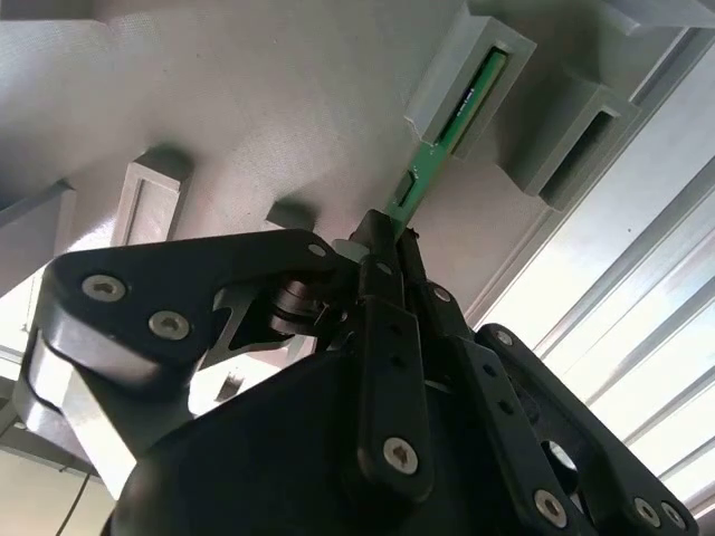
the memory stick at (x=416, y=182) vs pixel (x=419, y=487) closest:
Pixel (x=419, y=487).
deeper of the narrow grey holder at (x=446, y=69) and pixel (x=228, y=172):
Pixel (x=228, y=172).
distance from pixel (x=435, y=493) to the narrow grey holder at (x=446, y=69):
11 centimetres.
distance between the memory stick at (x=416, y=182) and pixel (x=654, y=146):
9 centimetres.
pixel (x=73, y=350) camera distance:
7 centimetres.
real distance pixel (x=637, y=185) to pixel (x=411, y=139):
9 centimetres.
